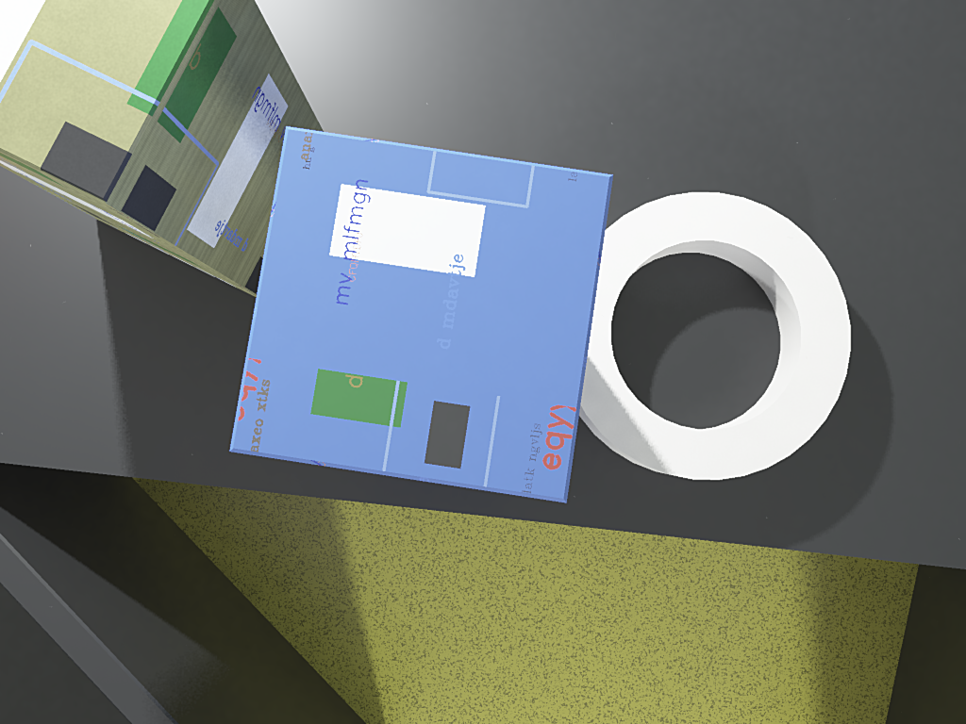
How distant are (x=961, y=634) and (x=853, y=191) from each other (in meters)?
0.262

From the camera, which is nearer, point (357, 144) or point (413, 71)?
point (357, 144)

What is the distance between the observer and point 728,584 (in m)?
0.538

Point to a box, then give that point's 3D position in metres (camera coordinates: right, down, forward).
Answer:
(424, 314), at (-0.012, -0.010, 0.176)

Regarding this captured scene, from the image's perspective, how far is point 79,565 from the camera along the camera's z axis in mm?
399

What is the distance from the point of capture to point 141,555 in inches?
18.16

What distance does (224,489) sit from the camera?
0.543 meters

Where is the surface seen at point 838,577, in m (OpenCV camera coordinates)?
(0.219, 0.133, 0.539)

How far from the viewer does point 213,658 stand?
17.06 inches

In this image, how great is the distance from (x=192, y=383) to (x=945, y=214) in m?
0.330

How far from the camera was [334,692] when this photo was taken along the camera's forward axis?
1.729 feet

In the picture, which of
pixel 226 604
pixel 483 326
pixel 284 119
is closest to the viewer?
pixel 483 326

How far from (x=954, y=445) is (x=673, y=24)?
21.7 centimetres

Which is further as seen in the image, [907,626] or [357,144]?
[907,626]

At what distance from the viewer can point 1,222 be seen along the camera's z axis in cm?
37.6

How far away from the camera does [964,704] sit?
0.458 m

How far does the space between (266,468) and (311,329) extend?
20.7cm

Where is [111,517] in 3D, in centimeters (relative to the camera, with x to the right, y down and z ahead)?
(-19.9, 8.3, 46.9)
